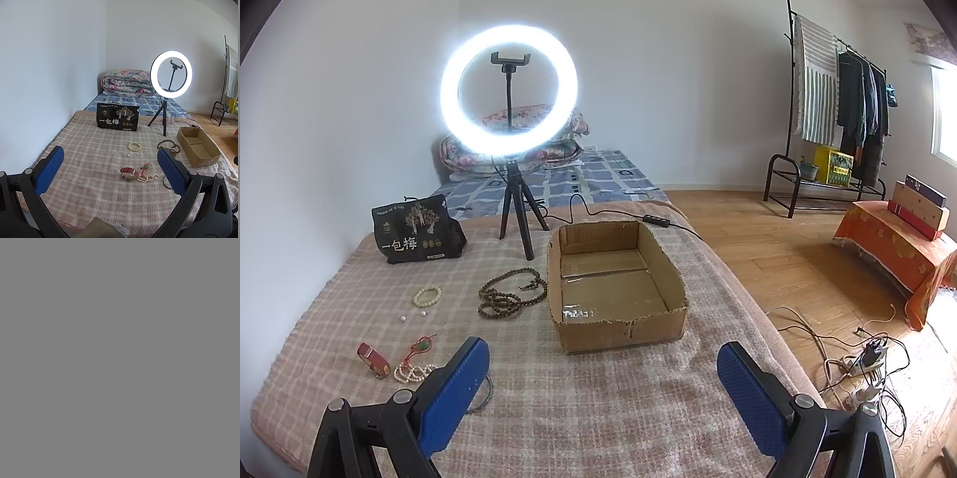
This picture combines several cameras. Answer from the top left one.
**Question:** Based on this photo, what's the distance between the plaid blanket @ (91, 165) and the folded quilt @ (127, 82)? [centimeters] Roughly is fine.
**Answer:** 114 cm.

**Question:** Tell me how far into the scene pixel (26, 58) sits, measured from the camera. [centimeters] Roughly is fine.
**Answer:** 25 cm.

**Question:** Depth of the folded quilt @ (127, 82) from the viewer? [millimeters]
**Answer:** 1334 mm.

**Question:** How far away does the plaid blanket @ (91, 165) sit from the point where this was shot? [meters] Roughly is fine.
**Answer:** 0.40 m.

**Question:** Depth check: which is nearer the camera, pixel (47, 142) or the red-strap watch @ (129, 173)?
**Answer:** The red-strap watch @ (129, 173).

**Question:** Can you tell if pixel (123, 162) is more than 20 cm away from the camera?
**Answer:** Yes.

